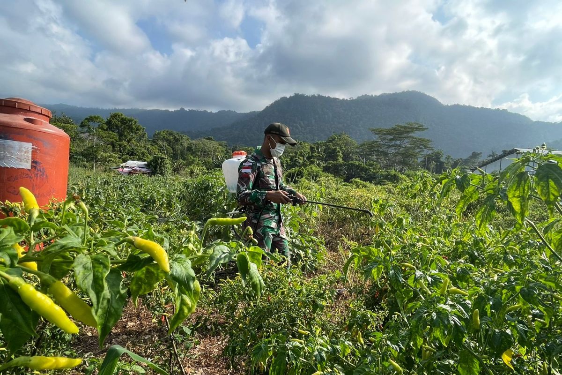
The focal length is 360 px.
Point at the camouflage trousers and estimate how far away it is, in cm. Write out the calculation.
Position in the image: (270, 238)
Endpoints: (245, 221), (290, 253)
Size in pixels = √((290 − 245)² + (253 − 221)²) = 55 px
Physical size ≈ 39.8 cm
Distance = focal length × physical size / size in pixels = 360 × 39.8 / 55 = 260.5 cm
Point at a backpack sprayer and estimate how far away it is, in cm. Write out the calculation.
Position in the image: (233, 179)
Endpoints: (222, 171), (372, 216)
Size in pixels = √((372 − 222)² + (216 − 171)²) = 157 px
Physical size ≈ 139.6 cm
Distance = focal length × physical size / size in pixels = 360 × 139.6 / 157 = 320.1 cm
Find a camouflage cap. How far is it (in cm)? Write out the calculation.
Position in the image: (280, 132)
Endpoints: (268, 125), (296, 141)
Size in pixels = √((296 − 268)² + (141 − 125)²) = 32 px
Physical size ≈ 24.3 cm
Distance = focal length × physical size / size in pixels = 360 × 24.3 / 32 = 273.4 cm
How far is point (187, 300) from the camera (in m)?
0.944
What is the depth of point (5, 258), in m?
0.840
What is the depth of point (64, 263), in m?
0.949
